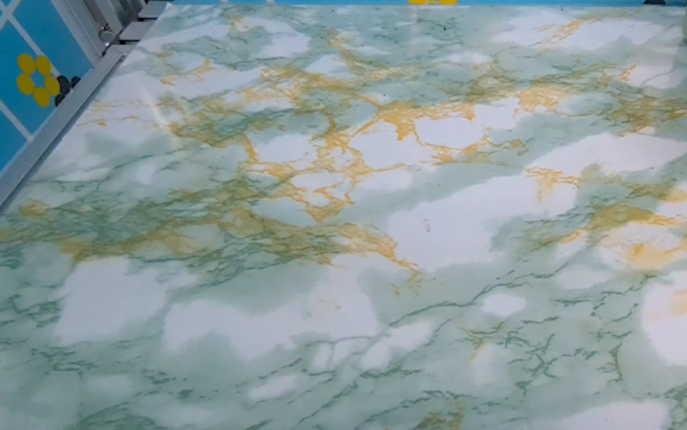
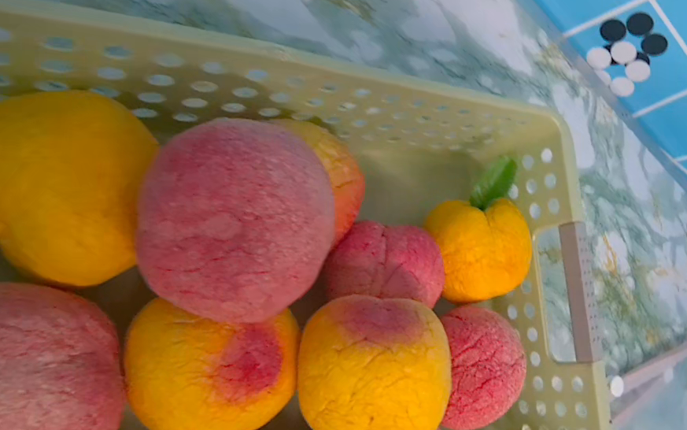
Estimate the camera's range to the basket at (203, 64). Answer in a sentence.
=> The depth is 0.24 meters.
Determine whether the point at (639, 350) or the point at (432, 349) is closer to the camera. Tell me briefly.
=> Should be the point at (432, 349).
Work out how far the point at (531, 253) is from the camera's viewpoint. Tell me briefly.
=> Maybe 0.32 meters.
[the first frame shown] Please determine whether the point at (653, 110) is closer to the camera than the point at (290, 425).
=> no
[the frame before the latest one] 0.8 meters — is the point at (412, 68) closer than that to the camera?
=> yes
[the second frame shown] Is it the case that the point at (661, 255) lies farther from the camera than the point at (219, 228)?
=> yes
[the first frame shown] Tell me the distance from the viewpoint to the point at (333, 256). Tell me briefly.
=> Around 0.25 meters.
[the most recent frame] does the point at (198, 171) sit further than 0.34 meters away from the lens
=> no
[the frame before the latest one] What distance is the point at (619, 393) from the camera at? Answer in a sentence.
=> I'd estimate 0.17 meters.
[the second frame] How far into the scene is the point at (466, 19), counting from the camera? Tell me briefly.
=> Depth: 0.41 meters.
